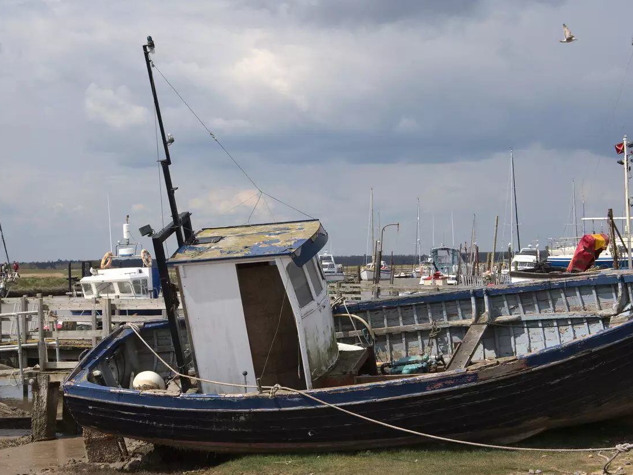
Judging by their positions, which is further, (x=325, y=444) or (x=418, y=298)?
(x=418, y=298)

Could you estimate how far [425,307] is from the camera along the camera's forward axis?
537 inches

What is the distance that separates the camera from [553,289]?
41.6ft

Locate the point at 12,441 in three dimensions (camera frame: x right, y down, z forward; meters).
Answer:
(-5.38, 3.60, 13.46)

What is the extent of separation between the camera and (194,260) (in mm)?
10502

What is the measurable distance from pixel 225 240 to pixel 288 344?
1.76 meters

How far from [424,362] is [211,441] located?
3.67 m

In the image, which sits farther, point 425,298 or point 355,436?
point 425,298

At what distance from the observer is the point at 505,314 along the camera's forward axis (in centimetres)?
1296

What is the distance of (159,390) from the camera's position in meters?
11.1

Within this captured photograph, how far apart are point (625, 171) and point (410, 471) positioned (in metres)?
19.2

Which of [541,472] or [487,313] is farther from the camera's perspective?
[487,313]

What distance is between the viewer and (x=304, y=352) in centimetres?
1054

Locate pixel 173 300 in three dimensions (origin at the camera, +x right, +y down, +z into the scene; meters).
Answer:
(-2.12, 0.94, 11.37)

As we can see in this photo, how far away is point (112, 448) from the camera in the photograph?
1119 cm

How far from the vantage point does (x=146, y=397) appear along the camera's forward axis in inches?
413

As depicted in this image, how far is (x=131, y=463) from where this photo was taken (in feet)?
35.4

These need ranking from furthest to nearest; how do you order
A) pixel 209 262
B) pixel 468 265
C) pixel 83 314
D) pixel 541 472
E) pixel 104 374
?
1. pixel 468 265
2. pixel 83 314
3. pixel 104 374
4. pixel 209 262
5. pixel 541 472

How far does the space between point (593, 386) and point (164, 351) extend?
7.24m

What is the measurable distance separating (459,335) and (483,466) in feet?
14.9

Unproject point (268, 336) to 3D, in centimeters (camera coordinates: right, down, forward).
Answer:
(-68, 140, 1090)

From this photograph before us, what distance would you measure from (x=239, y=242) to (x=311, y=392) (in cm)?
248

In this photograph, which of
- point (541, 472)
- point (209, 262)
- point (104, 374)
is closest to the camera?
point (541, 472)
